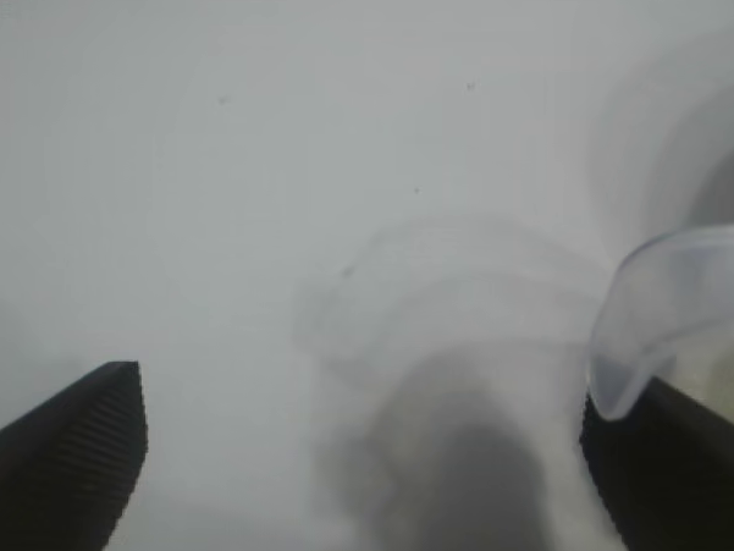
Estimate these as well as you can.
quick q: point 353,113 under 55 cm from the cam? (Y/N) Y
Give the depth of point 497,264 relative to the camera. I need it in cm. 19.0 cm
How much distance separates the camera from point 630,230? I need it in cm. 19.4 cm
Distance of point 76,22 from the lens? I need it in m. 0.303 m
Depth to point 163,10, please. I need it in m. 0.306 m
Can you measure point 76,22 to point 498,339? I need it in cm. 25.9 cm
